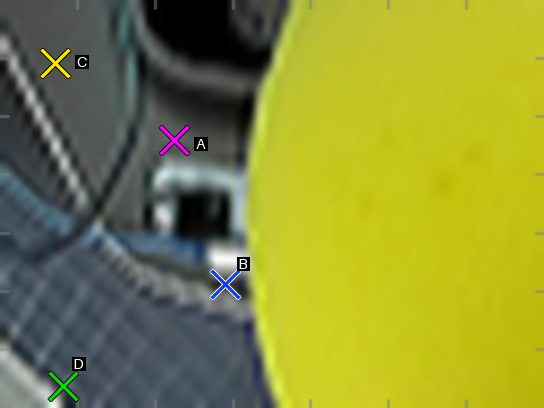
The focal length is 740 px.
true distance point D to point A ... 0.720 metres
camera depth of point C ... 0.480 metres
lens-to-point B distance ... 0.447 metres
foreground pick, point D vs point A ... point A
